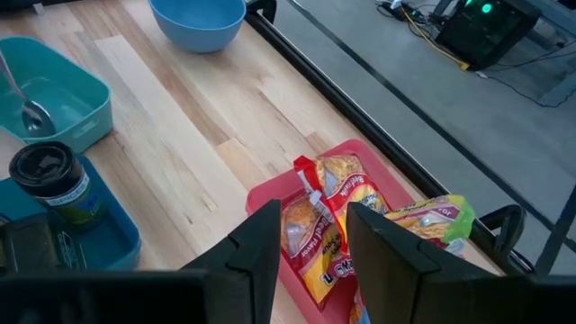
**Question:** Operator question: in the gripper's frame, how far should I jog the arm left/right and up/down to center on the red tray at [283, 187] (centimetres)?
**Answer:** 1.7cm left; 9.2cm down

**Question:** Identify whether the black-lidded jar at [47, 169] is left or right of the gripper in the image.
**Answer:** Left

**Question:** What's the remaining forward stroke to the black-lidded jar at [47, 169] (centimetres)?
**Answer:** Roughly 12.4cm

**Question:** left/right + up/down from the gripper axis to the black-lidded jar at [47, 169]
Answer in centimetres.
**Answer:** 20.8cm left; 3.3cm down

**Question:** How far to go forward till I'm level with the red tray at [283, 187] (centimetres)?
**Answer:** Roughly 21.4cm

